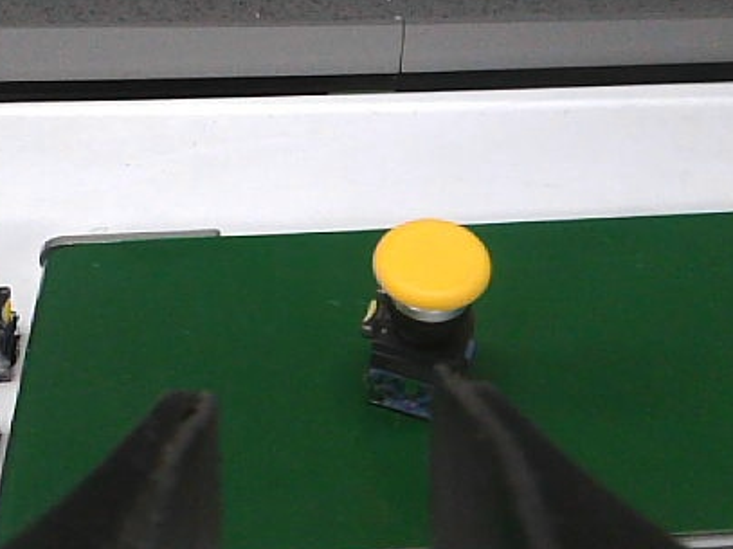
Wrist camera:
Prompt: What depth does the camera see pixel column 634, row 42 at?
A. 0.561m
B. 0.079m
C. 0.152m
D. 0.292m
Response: A. 0.561m

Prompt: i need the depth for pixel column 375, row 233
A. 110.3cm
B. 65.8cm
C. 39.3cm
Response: C. 39.3cm

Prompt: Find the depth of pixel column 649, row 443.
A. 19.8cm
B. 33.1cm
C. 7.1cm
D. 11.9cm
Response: B. 33.1cm

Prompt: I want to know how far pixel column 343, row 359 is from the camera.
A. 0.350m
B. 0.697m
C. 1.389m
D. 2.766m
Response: A. 0.350m

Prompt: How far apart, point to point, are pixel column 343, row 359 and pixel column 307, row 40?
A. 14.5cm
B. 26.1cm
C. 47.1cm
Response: B. 26.1cm

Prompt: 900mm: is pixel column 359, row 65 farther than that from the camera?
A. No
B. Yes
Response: A. No

